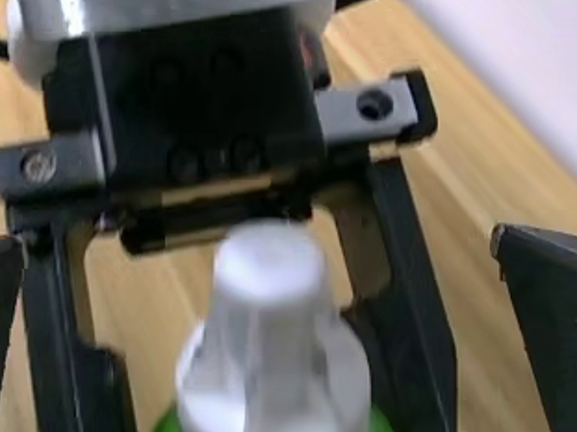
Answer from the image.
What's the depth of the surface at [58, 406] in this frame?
11.1 centimeters

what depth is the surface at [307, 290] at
9.0 centimeters

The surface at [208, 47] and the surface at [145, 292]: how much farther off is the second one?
22.7 centimeters

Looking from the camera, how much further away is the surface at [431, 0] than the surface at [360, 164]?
31.3 centimeters

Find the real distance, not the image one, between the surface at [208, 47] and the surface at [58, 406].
6.0 centimeters

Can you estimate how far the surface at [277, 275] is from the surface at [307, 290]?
0.4 centimeters

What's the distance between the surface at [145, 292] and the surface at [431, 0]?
25.4 centimeters

